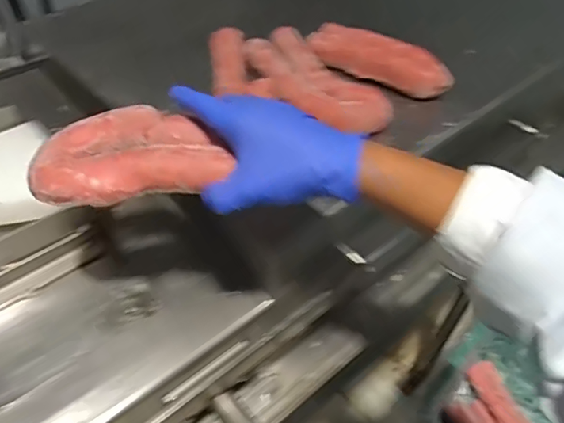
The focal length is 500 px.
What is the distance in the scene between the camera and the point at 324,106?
59.2cm

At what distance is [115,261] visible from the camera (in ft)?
1.82

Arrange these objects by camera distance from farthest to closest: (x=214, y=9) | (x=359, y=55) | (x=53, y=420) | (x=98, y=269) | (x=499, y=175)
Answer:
(x=214, y=9) > (x=359, y=55) > (x=98, y=269) > (x=53, y=420) > (x=499, y=175)

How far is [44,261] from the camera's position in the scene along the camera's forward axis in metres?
0.53

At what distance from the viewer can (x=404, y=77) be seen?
63.2cm

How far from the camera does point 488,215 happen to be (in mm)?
330

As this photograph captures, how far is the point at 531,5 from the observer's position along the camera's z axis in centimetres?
122.1

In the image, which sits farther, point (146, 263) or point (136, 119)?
point (146, 263)

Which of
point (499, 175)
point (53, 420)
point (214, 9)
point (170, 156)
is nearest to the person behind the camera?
point (499, 175)

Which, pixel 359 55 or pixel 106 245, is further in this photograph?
pixel 359 55

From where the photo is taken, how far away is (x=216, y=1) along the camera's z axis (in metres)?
1.71

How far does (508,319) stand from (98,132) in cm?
34.4

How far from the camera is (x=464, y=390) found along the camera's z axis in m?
0.94

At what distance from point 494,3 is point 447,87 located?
2.923ft

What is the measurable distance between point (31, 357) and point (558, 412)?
1.457ft

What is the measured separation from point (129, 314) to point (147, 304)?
0.065 ft

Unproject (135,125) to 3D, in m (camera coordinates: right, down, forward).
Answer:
(-0.121, -0.071, 0.416)

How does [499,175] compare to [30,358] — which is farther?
[30,358]

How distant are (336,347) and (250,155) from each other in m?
0.33

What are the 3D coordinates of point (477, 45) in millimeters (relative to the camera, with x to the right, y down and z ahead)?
(572, -486, 1475)

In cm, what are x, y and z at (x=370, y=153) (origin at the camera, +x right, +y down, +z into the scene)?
(6.0, -3.9, 34.1)

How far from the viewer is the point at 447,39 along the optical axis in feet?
5.10

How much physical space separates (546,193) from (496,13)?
119.5 centimetres
